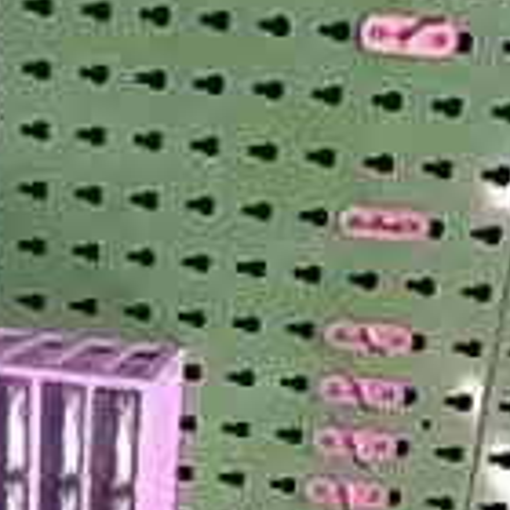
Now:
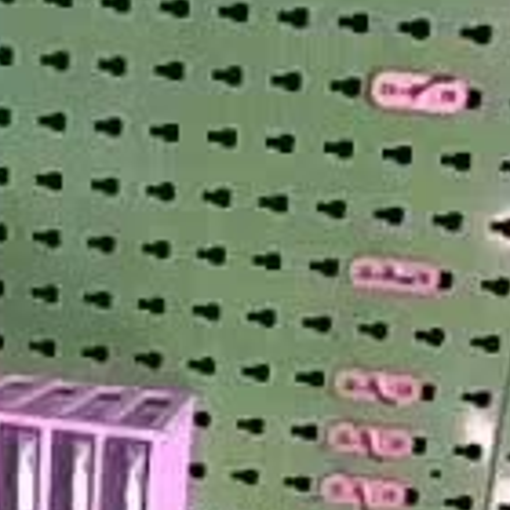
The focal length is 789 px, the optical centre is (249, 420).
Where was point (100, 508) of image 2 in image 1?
[91, 458]
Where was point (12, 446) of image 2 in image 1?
[2, 397]
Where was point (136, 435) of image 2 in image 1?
[126, 384]
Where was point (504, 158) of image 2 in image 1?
[495, 103]
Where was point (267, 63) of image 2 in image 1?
[254, 7]
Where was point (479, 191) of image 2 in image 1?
[469, 137]
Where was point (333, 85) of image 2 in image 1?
[321, 29]
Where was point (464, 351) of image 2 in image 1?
[455, 301]
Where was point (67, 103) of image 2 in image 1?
[51, 50]
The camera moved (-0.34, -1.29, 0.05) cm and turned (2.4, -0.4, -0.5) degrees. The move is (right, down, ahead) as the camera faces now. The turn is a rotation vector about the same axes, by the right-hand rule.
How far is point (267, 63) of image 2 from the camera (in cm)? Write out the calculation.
In image 1: (254, 7)
Lens distortion: small
Without the rotation = (254, 7) rotated by (-2.4, 0.4, 0.5) degrees = (263, 48)
Disparity in y = 48 - 63 = -15 px
Pixels from centre = 48 - 420 = -372 px
Depth = (focal length * move down - pixels from centre * move ahead) / disparity = (789 * (-1.29) - (-372) * 0.05) / (-15) = (-1017.81 - (-18.6)) / (-15) = -999.21 / (-15) = 66.6 cm
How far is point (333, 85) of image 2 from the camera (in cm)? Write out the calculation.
In image 1: (321, 29)
Lens distortion: small
Without the rotation = (321, 29) rotated by (-2.4, 0.4, 0.5) degrees = (328, 70)
Disparity in y = 70 - 85 = -15 px
Pixels from centre = 70 - 420 = -350 px
Depth = (focal length * move down - pixels from centre * move ahead) / disparity = (789 * (-1.29) - (-350) * 0.05) / (-15) = (-1017.81 - (-17.5)) / (-15) = -1000.31 / (-15) = 66.7 cm
